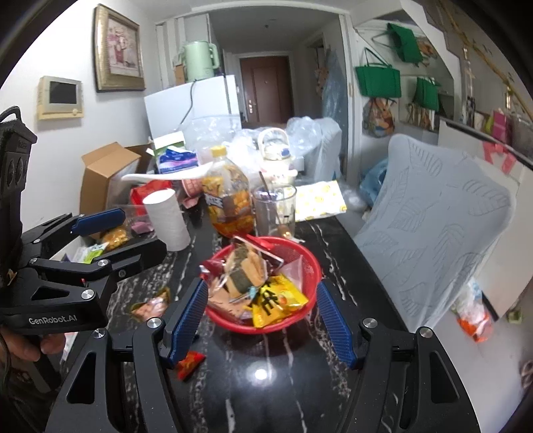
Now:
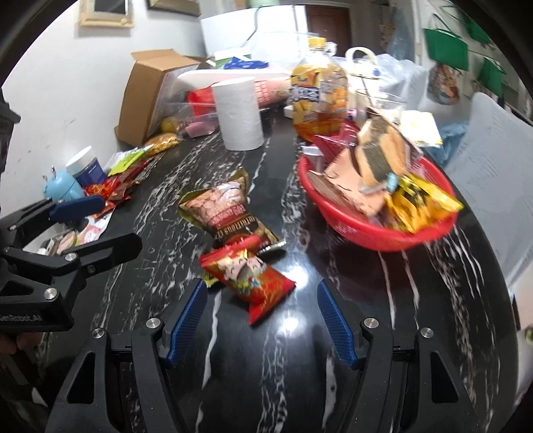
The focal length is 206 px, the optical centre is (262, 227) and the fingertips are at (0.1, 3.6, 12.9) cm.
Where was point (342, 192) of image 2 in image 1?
[217, 305]
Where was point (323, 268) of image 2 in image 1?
[222, 346]
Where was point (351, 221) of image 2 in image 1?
[224, 323]
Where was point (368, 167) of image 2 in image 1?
[234, 286]
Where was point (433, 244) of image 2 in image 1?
[314, 317]
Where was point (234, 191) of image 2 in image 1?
[160, 304]
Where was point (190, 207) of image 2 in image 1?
[136, 314]
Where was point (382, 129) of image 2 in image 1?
[243, 256]
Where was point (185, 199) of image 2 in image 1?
[133, 308]
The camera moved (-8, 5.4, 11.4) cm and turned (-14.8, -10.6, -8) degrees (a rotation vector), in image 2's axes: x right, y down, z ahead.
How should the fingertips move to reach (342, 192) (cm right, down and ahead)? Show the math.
Match in image 1: (217, 305)
Lens distortion: too large to triangulate
Depth ~ 14.8 cm
Right of the camera ~ 6.2 cm
Down from the camera ~ -2.7 cm
From the fingertips = (right, down, depth) - fingertips = (6.2, -2.7, 14.8) - (0.1, 3.6, 12.9) = (6.1, -6.3, 1.9) cm
Between the fingers? no
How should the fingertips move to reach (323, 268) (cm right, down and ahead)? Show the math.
Match in image 1: (222, 346)
Lens distortion: too large to triangulate
Depth ~ 18.1 cm
Right of the camera ~ 5.6 cm
Down from the camera ~ 3.8 cm
From the fingertips = (right, down, depth) - fingertips = (5.6, 3.8, 18.1) - (0.1, 3.6, 12.9) = (5.5, 0.2, 5.2) cm
Between the fingers? no
